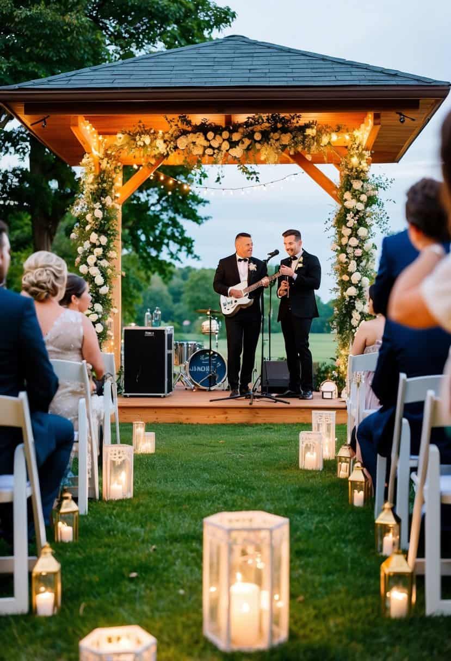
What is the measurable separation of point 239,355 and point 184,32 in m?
13.6

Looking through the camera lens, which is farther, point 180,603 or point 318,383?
point 318,383

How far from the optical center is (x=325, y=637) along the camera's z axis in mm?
2953

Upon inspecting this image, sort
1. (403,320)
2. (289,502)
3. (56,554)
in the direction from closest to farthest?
(403,320)
(56,554)
(289,502)

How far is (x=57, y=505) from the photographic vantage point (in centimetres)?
418

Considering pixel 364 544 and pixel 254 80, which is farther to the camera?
pixel 254 80

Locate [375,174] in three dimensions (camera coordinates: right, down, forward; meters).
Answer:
(1.84, -1.91, 10.27)

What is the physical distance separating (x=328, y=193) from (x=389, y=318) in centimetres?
699

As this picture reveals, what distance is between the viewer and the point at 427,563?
312 centimetres

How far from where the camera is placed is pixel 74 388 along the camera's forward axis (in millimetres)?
5203

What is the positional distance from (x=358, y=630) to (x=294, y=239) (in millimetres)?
7257

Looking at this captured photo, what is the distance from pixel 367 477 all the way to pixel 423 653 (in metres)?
2.58

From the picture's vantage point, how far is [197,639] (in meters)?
2.92

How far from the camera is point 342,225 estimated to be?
34.0 feet

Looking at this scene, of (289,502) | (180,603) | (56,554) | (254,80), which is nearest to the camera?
(180,603)

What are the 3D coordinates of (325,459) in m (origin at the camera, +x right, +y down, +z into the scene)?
(0.84, 1.09, 7.05)

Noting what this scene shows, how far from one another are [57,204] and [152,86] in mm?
10279

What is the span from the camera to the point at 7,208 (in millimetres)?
18672

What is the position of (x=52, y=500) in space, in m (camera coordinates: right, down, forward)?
(-0.85, 0.83, 4.11)

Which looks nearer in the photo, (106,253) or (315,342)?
(106,253)

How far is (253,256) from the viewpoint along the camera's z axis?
34.4ft

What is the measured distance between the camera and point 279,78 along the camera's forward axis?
9664mm

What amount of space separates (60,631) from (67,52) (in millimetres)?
16559
